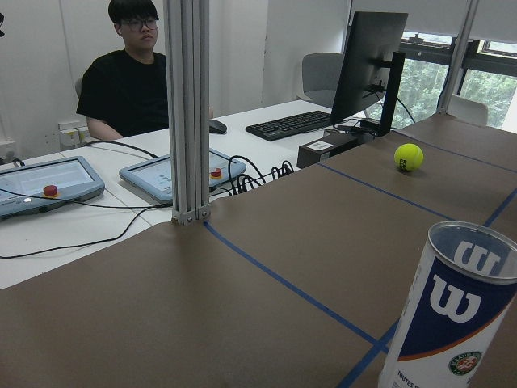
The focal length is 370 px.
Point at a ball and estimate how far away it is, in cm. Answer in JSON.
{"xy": [408, 153], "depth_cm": 93.0}
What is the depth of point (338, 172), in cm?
91.7
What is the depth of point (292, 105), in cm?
181.9
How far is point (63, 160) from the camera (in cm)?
105.9
